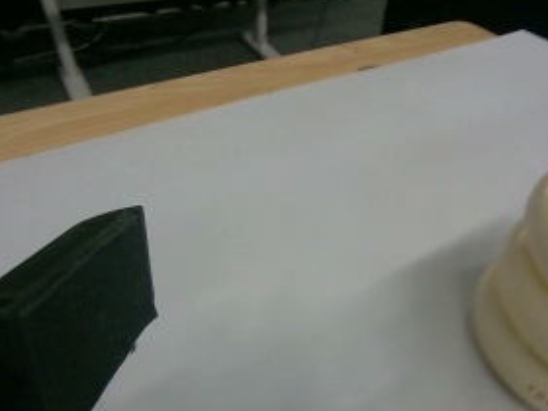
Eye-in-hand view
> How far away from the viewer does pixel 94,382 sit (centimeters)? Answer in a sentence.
Pixel 94,382 lies at roughly 7.2 centimeters from the camera.
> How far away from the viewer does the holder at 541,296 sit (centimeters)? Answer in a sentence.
The holder at 541,296 lies at roughly 16.4 centimeters from the camera.
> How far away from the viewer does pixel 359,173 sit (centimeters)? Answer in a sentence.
Pixel 359,173 lies at roughly 31.8 centimeters from the camera.
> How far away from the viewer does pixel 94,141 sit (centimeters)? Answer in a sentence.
Pixel 94,141 lies at roughly 33.6 centimeters from the camera.
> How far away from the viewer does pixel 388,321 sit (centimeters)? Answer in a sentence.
Pixel 388,321 lies at roughly 22.7 centimeters from the camera.
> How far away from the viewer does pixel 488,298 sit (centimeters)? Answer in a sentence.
Pixel 488,298 lies at roughly 20.7 centimeters from the camera.
